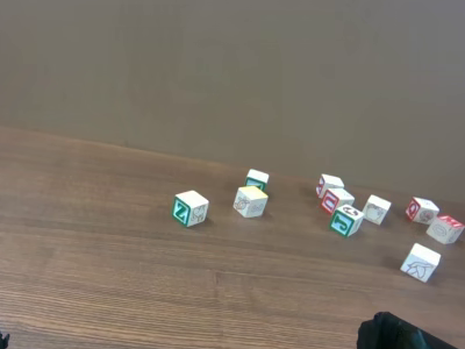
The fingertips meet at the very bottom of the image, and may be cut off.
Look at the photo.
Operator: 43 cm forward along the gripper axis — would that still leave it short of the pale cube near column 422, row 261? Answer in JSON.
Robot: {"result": false}
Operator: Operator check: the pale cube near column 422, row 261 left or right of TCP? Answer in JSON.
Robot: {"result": "right"}
